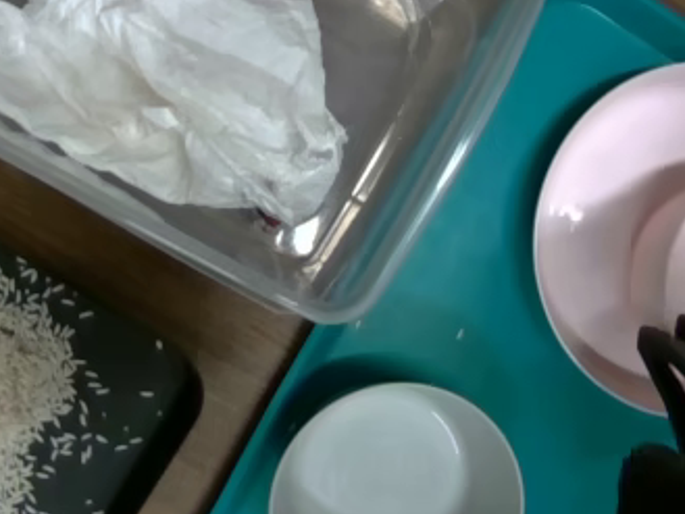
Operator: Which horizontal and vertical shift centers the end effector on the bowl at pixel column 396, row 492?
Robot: right: 5.2 cm; down: 20.9 cm
